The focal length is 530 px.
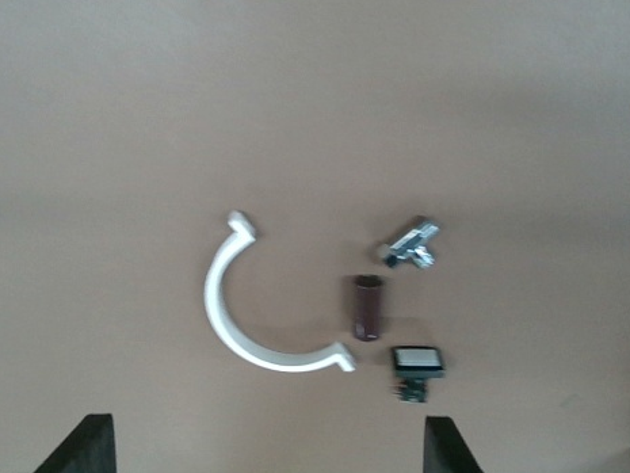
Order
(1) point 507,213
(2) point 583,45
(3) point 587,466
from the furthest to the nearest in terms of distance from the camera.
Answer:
(3) point 587,466 > (1) point 507,213 > (2) point 583,45

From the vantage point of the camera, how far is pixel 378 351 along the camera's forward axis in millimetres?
557

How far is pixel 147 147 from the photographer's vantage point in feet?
1.600

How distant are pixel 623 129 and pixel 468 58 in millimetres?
157

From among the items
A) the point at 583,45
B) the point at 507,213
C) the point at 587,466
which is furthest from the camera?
the point at 587,466

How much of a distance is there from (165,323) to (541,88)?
428 mm

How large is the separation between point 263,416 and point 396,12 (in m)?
0.436

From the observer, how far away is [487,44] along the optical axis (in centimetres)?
45.4

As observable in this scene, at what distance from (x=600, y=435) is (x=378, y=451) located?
9.83 inches

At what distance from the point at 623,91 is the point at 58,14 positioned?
49.6 cm

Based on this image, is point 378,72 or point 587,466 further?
point 587,466

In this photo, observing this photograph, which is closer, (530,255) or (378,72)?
(378,72)

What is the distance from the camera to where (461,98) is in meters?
0.469

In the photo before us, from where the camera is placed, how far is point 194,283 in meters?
0.534

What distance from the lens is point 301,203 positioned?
1.653 feet

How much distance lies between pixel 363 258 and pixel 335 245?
3.1 centimetres

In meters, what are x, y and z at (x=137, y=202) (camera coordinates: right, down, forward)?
(-0.172, -0.033, 0.506)

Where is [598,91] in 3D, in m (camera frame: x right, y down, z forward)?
(0.248, -0.127, 0.465)

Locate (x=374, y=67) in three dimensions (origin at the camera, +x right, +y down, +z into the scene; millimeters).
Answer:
(52, -147, 461)

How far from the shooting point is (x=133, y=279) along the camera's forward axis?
0.534 metres

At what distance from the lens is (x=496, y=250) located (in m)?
0.516

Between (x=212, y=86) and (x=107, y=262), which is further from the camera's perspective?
(x=107, y=262)

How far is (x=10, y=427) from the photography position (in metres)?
0.601
